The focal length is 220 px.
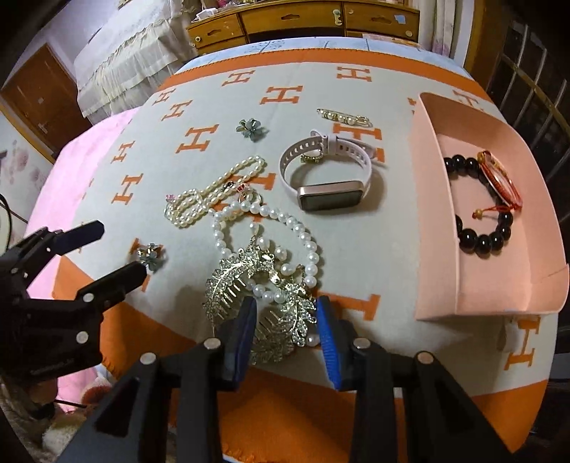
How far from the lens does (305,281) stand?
5.25 inches

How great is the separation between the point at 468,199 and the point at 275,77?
0.914 feet

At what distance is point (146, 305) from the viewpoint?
0.152 m

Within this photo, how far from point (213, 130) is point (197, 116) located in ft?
0.190

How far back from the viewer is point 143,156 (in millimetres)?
231

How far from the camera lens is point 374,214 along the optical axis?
0.143 m

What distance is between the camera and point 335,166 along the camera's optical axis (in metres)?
0.163

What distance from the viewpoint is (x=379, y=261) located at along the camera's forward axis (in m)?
0.131

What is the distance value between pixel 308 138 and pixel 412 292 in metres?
0.130

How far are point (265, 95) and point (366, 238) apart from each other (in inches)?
8.31

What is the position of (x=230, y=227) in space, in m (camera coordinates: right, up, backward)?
(-0.041, 0.013, -0.160)

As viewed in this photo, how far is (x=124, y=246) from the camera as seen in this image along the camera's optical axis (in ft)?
0.591

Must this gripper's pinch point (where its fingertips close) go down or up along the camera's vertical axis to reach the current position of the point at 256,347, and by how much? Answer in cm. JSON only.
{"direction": "down", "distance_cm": 2.6}

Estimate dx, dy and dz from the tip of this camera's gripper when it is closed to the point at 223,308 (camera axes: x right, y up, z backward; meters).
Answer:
(-0.042, -0.005, -0.006)

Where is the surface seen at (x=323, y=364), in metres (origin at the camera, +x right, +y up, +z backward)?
(0.023, -0.072, -0.116)

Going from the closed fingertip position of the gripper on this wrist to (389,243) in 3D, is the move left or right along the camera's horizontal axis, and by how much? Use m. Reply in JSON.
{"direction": "right", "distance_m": 0.068}

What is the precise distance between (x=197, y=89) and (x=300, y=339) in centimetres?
38.8

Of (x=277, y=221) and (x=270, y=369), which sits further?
(x=277, y=221)

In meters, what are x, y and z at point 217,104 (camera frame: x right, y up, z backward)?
(-0.091, 0.186, -0.235)

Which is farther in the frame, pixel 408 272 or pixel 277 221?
pixel 277 221

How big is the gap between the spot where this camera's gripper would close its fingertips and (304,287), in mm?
15

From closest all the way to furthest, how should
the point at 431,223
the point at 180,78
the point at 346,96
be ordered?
1. the point at 431,223
2. the point at 346,96
3. the point at 180,78

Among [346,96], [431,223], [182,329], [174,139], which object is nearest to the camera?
[431,223]

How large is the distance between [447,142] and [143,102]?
176.8 cm

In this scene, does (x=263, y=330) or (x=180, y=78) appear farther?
(x=180, y=78)

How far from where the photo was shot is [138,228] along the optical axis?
0.603 feet

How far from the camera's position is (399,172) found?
5.94 inches
